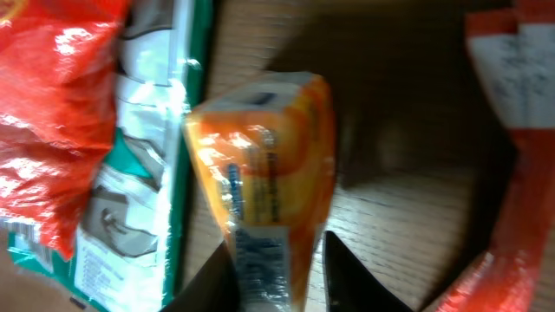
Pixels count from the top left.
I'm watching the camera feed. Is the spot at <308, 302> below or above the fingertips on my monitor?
Below.
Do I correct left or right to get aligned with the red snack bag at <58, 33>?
Left.
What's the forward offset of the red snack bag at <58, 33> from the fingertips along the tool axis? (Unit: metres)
About 0.006 m.
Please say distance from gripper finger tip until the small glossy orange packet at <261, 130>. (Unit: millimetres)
About 52 mm.
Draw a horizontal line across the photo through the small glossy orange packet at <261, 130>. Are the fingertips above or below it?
Below.
